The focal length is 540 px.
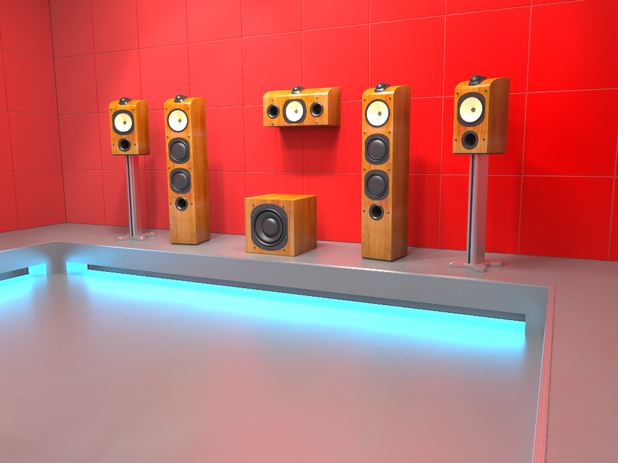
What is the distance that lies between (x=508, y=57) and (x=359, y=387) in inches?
89.4

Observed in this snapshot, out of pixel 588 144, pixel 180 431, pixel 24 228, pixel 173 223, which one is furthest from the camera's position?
pixel 24 228

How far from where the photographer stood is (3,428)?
5.90ft

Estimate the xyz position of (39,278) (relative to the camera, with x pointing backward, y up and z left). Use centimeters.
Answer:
(-391, -35, 197)

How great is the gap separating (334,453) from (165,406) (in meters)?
0.68

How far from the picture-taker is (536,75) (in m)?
3.20

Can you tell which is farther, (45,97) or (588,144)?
(45,97)

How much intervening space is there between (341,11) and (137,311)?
237 cm

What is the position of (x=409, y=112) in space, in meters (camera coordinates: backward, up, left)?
(-3.22, 0.72, -0.61)

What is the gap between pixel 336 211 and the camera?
3.88m

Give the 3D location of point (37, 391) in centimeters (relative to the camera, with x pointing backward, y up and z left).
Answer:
(-207, -62, 105)

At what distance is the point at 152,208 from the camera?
4.60m

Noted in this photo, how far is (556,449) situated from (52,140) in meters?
4.87

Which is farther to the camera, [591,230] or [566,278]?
[591,230]

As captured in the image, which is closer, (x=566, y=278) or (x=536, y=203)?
(x=566, y=278)

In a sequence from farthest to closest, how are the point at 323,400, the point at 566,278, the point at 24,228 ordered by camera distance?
the point at 24,228 > the point at 566,278 > the point at 323,400

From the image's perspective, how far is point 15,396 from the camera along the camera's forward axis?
203 centimetres

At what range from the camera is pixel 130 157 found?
3.98 metres

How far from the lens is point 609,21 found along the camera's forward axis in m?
3.01

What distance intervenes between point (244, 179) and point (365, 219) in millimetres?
1296

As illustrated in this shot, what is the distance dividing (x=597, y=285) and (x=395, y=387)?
125cm

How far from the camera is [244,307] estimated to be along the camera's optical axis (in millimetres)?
3151

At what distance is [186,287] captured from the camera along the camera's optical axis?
3.63 meters
